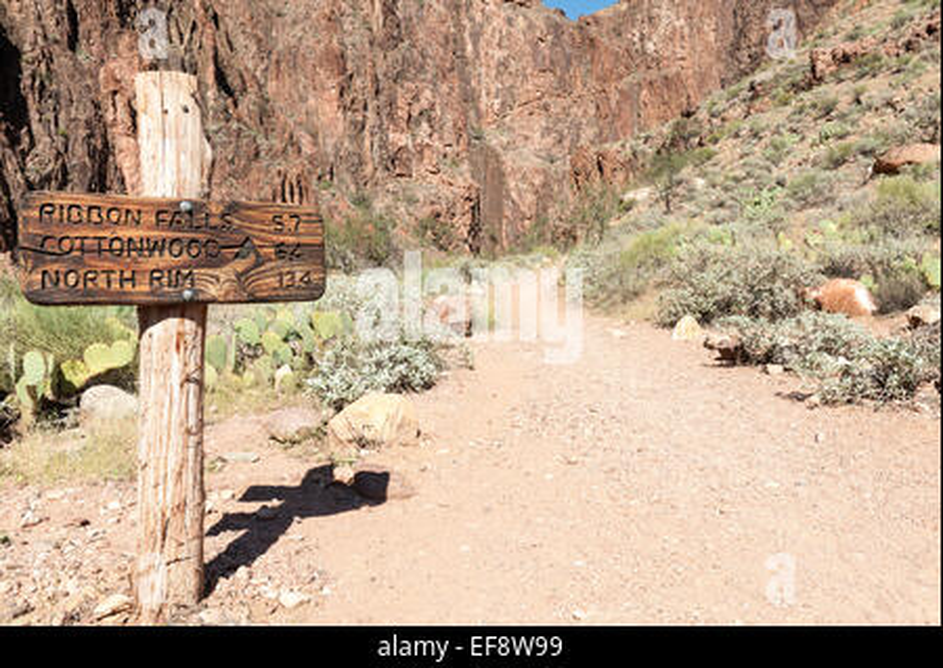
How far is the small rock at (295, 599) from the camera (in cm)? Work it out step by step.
Edge pixels: (281, 604), (306, 594)
Physical size: about 12.2 cm
Size in pixels = sqrt((306 - 281)^2 + (604 - 594)^2) = 27 px
Focal length: about 650 px
Depth = focal length * physical size / size in pixels = 650 * 12.2 / 27 = 293.7 cm
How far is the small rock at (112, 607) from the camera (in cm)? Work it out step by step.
Edge pixels: (92, 614), (132, 598)
Physical size: about 18.4 cm
Size in pixels = sqrt((132 - 92)^2 + (614 - 598)^2) = 43 px
Depth = focal length * physical size / size in pixels = 650 * 18.4 / 43 = 278.1 cm
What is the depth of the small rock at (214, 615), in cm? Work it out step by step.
Edge pixels: (197, 616), (232, 617)
Physical size: about 14.8 cm
Size in pixels = sqrt((232 - 197)^2 + (617 - 616)^2) = 35 px
Depth = focal length * physical size / size in pixels = 650 * 14.8 / 35 = 274.9 cm
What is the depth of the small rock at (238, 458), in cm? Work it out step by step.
Edge pixels: (222, 457), (260, 457)
Physical size: about 28.4 cm
Size in pixels = 260 - 222 = 38 px
Depth = focal length * physical size / size in pixels = 650 * 28.4 / 38 = 485.8 cm
